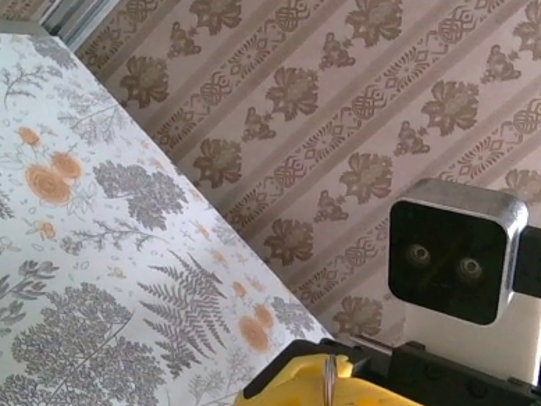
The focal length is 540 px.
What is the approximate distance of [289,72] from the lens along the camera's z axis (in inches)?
26.60

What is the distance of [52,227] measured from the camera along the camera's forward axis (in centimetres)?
43.8

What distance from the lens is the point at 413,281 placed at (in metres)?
0.183

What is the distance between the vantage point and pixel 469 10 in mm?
610

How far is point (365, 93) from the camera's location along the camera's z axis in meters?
0.660

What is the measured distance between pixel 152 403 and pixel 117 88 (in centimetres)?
46.6

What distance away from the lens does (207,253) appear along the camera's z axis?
589 millimetres

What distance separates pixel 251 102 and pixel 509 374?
0.558 m

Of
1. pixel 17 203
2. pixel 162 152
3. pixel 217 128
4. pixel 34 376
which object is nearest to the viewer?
pixel 34 376

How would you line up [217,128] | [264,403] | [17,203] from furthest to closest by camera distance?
[217,128] > [17,203] > [264,403]

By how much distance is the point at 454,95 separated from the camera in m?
0.637

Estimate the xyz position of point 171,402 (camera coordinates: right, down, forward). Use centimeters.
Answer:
(-7.2, 14.7, 40.6)

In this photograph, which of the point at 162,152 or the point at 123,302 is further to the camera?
the point at 162,152

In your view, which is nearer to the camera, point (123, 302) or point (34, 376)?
point (34, 376)

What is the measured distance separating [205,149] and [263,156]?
7.9cm

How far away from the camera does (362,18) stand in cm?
63.9

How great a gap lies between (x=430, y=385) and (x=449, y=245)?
0.172ft

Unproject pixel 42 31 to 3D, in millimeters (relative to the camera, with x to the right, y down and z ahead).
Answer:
(-266, -202, 658)

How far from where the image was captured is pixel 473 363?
18.8 cm

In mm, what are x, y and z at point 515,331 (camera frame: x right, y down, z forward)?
(84, 44, 178)

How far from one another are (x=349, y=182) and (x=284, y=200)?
0.090 m

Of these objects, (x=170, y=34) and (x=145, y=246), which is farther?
(x=170, y=34)

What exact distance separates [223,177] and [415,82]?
0.276 metres
